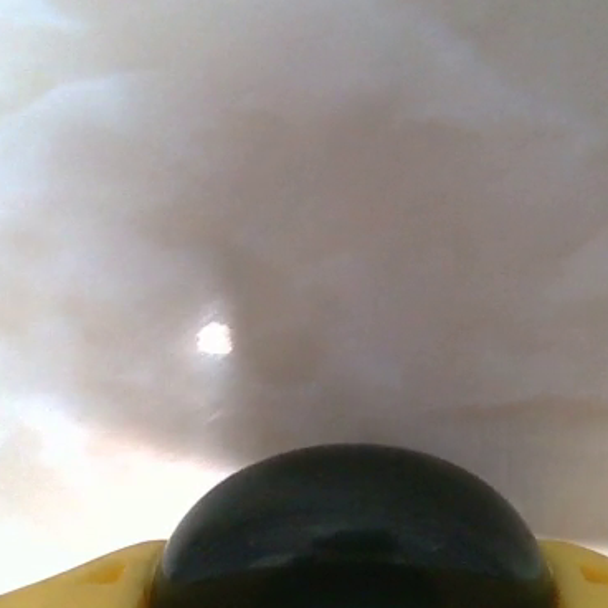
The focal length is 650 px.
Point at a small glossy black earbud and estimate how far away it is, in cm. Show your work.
Pixel: (346, 584)
Opposite edges: (154, 584), (552, 584)
Size in the image = 552 - 154 = 398 px
True size ≈ 4.7 cm
Depth = focal length × true size / size in the image = 650 × 4.7 / 398 = 7.7 cm
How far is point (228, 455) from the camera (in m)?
0.10
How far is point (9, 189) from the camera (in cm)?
9.1
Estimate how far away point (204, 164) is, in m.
0.08
